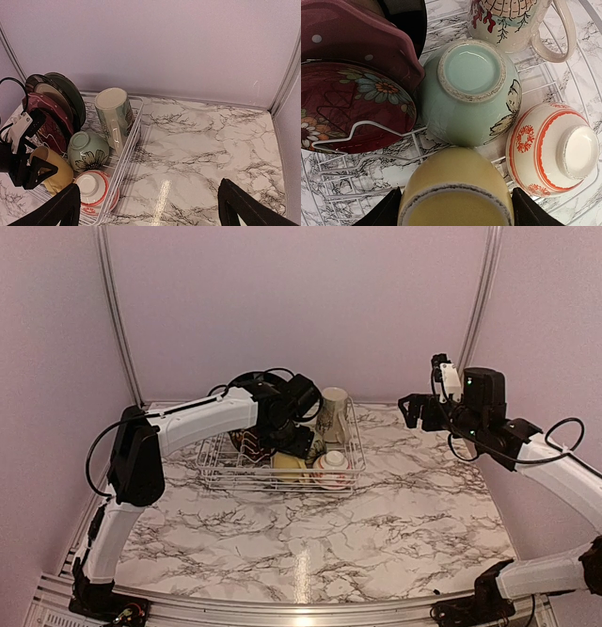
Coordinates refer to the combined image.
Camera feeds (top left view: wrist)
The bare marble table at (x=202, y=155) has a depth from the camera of 0.392 m.
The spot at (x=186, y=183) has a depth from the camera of 0.348 m.
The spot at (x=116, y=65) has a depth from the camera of 0.543 m.
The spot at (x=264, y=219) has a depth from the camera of 0.046 m.
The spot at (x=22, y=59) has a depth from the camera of 0.642 m.
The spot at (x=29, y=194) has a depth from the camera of 0.348 m.
